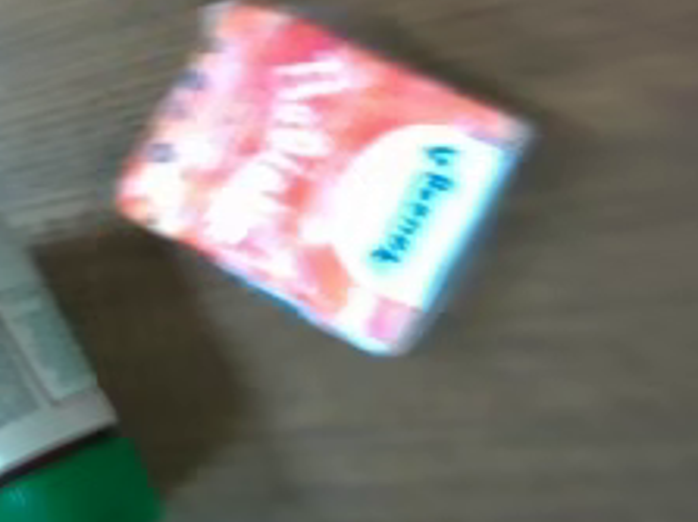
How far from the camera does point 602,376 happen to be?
0.24 m

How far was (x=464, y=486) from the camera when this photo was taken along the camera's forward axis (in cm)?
24.5

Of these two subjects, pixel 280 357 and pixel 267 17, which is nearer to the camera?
pixel 267 17

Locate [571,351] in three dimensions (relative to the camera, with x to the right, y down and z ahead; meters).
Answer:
(0.047, 0.021, 0.244)

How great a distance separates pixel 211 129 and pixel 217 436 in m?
0.08

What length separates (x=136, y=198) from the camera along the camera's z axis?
230mm

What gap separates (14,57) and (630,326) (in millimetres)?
165

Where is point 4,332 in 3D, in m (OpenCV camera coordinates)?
(-0.072, 0.015, 0.206)

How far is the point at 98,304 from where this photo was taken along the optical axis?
0.26 meters

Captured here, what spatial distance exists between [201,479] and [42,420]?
6.1 centimetres

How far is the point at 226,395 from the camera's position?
0.25 m

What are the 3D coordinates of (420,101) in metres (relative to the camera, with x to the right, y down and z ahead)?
(0.013, -0.033, 0.224)

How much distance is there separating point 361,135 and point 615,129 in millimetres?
58

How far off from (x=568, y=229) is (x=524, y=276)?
0.045 feet

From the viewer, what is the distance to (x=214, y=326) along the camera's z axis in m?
0.25

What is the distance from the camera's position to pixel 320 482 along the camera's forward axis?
24.9 cm

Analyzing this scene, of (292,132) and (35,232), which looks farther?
(35,232)

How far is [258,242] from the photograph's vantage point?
8.88 inches

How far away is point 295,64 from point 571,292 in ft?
0.26

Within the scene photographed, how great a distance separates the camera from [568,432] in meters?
0.24
